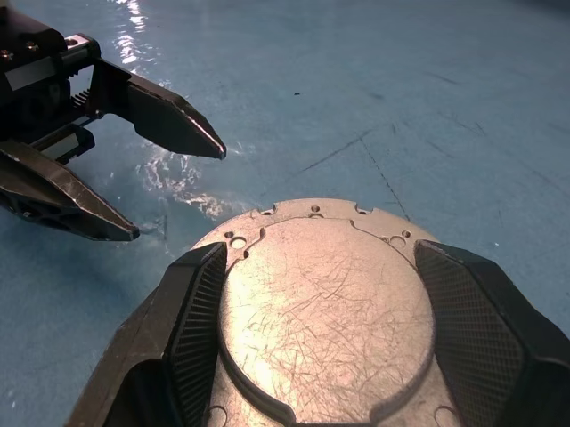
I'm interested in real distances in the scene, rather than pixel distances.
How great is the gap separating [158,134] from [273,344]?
10.8 cm

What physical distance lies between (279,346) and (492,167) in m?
0.180

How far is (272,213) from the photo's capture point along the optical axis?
121 millimetres

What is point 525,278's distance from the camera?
0.150 meters

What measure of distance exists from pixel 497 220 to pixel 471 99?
0.403 ft

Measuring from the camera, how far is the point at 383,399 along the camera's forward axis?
7.2 cm

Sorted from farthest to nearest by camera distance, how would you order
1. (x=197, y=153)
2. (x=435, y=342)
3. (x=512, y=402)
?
(x=197, y=153) → (x=435, y=342) → (x=512, y=402)

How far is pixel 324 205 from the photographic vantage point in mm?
124

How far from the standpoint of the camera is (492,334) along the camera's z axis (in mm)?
68

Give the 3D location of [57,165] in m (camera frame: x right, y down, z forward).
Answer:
(-0.067, -0.014, 0.105)

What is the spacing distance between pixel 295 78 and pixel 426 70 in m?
0.108

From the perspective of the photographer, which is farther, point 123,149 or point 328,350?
point 123,149

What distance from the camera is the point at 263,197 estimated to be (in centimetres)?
18.7

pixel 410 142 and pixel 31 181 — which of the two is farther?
pixel 410 142

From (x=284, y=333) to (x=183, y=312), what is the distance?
0.025 metres

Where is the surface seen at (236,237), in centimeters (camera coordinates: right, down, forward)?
(-1.4, 0.7, 11.2)

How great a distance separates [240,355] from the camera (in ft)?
0.263

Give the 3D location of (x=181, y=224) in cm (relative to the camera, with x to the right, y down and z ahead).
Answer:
(-4.9, 0.5, 17.3)

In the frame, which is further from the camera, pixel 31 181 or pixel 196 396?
pixel 31 181

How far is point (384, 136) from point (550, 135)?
0.106 metres

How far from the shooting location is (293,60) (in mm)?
306

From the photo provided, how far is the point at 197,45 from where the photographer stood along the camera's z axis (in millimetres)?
334

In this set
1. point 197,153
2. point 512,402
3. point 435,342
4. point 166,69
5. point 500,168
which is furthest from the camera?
point 166,69
